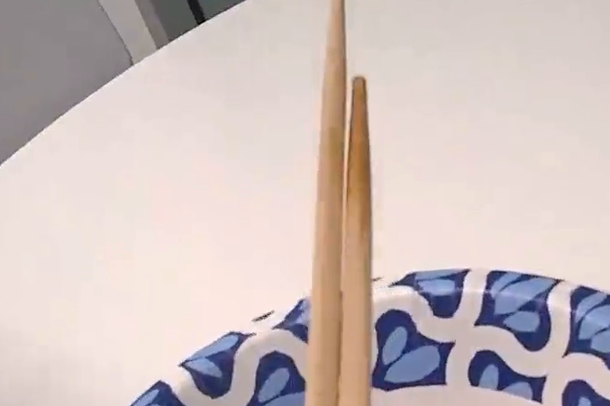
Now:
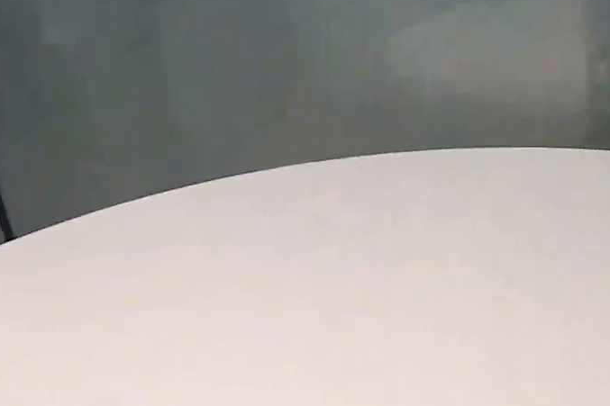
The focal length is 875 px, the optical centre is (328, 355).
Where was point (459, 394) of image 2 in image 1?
out of view
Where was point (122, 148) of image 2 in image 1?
out of view
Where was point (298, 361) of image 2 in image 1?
[579, 95]
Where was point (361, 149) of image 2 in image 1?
out of view
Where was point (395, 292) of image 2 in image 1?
out of view
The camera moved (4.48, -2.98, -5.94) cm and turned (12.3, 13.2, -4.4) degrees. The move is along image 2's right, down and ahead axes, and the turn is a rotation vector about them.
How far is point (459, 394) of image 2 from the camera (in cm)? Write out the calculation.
In image 1: out of view, so can't triangulate
Depth by eye ≈ 46.4 cm
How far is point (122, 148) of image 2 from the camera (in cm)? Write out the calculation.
In image 1: out of view, so can't triangulate
Depth by eye ≈ 117.3 cm
